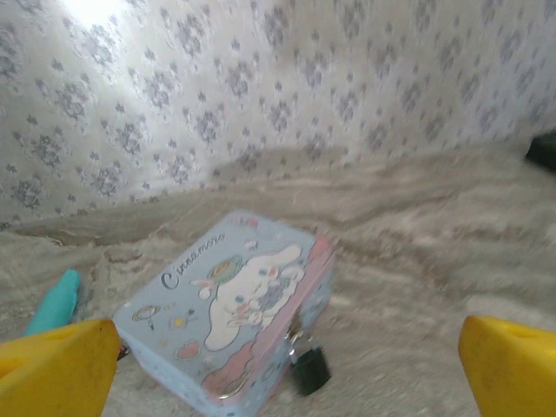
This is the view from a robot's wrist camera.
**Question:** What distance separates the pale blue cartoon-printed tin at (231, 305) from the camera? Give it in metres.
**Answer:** The depth is 0.283 metres.

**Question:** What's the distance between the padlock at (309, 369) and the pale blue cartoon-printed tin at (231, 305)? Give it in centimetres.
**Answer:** It comes to 8.7 centimetres.

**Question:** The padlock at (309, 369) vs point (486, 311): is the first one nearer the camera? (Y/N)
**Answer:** Y

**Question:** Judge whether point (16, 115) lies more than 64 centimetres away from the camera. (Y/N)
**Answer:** N

